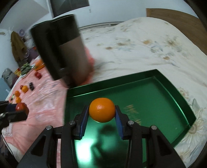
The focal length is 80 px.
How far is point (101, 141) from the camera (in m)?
0.131
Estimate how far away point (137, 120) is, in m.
0.151
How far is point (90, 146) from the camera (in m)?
0.127
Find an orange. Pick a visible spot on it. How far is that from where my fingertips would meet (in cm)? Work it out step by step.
Where the fingertips would meet: at (101, 108), depth ≈ 12.9 cm
Orange: at (102, 110), depth ≈ 9.6 cm
Ahead = object depth - fingertip depth = 9.6 - 12.9 = -3.3 cm
Right of the fingertips ≈ 0.0 cm
Down from the fingertips ≈ -0.8 cm
Distance = sqrt(ahead^2 + right^2 + down^2) = sqrt((-3.3)^2 + 0.0^2 + (-0.8)^2) = 3.4 cm
